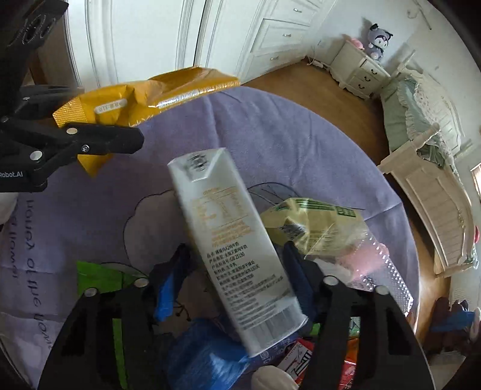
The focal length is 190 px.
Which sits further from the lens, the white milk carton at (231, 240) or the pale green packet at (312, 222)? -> The pale green packet is farther.
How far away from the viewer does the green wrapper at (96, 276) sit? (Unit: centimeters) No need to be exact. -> I'd say 9 cm.
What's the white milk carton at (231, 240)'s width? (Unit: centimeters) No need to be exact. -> About 4 cm.
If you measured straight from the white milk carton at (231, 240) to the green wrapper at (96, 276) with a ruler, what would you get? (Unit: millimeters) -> Roughly 98 mm in a straight line.
